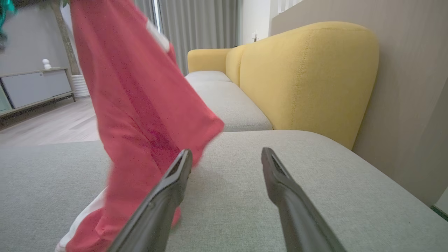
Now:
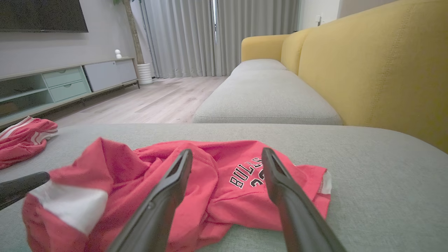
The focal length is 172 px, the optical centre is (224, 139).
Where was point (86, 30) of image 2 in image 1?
[4, 37]
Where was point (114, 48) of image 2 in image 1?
[41, 57]
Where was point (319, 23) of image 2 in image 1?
[255, 40]
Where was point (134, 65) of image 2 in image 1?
[68, 77]
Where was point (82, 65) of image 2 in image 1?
[0, 77]
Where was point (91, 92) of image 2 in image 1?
[12, 109]
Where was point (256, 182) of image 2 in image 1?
hidden
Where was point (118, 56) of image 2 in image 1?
[47, 67]
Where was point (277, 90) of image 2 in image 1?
[217, 101]
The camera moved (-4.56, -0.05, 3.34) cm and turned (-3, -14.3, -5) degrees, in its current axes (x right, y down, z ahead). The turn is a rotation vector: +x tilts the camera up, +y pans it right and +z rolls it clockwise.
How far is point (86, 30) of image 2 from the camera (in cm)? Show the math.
In image 1: (4, 37)
Lens distortion: too large to triangulate
Estimated depth ≈ 220.9 cm
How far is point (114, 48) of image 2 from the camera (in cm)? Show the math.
In image 1: (41, 57)
Lens distortion: too large to triangulate
Estimated depth ≈ 279.0 cm
